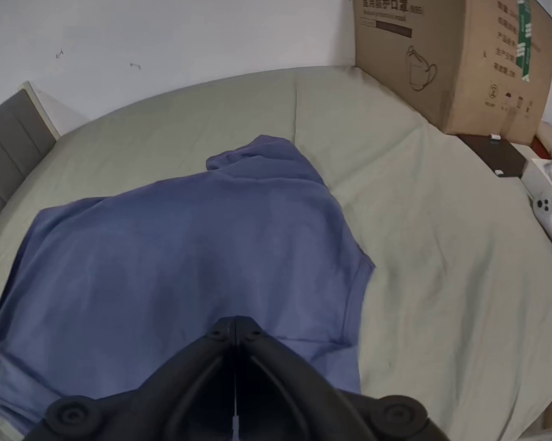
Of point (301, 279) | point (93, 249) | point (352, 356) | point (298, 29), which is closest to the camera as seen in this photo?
point (352, 356)

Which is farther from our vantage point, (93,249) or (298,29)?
(298,29)

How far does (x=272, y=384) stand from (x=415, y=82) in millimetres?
759

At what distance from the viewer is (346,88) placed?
64.1 cm

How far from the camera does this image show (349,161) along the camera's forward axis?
395mm

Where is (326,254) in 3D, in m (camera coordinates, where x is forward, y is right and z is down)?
(0.274, 0.061, 0.040)

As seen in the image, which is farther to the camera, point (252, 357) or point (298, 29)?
point (298, 29)

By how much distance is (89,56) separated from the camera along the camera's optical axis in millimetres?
609

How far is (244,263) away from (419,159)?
1.244 feet

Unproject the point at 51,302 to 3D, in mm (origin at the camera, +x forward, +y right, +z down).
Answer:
(229, -340, 130)

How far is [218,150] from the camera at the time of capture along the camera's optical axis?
17.70 inches

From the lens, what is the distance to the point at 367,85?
0.659 m

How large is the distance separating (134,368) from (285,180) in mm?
311

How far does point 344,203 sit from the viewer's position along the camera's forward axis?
33.3 cm

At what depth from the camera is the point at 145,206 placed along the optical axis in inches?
13.24

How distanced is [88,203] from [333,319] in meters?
0.483

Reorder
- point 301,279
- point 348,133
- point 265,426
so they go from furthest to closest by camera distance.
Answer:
point 348,133, point 301,279, point 265,426

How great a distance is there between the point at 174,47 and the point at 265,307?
39.00 inches

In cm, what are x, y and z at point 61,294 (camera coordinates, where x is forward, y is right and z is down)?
(23.9, -32.1, 11.6)

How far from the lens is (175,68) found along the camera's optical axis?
2.534 feet

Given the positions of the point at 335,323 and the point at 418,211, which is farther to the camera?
the point at 418,211

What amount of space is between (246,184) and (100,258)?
0.826 feet

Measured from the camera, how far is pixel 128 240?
29.4 centimetres
